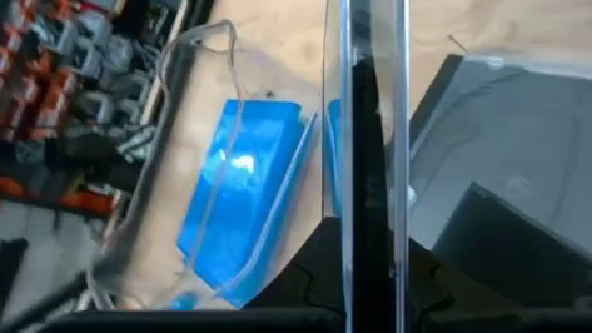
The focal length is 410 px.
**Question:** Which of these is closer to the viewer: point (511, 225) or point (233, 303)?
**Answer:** point (511, 225)

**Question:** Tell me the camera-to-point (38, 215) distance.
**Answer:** 2327 mm

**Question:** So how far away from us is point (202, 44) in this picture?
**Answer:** 656 mm

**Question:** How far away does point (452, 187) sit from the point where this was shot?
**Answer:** 237 mm

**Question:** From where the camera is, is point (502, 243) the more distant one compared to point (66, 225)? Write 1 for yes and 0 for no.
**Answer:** 0

